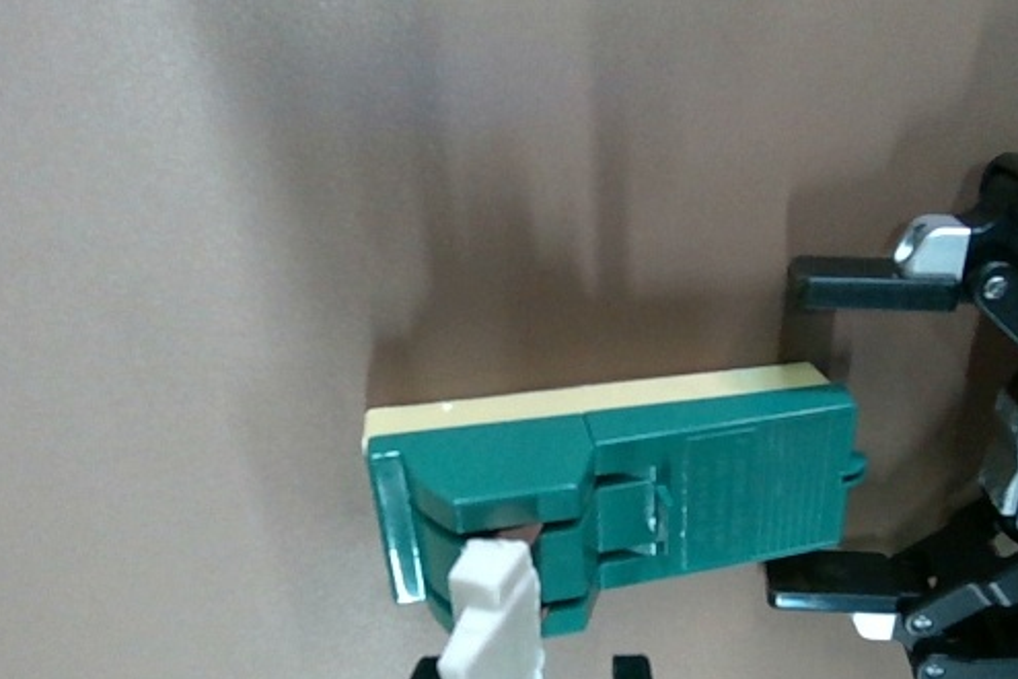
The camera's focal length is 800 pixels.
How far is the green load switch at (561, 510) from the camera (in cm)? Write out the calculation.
Physical size ≈ 11.9 cm
Edges: (383, 530), (858, 479)
Size in pixels = sqrt((858 - 383)^2 + (530 - 479)^2) = 478 px
Distance = focal length * physical size / size in pixels = 800 * 11.9 / 478 = 19.9 cm
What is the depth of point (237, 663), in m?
0.224
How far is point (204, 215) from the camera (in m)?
0.171
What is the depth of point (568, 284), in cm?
19.5
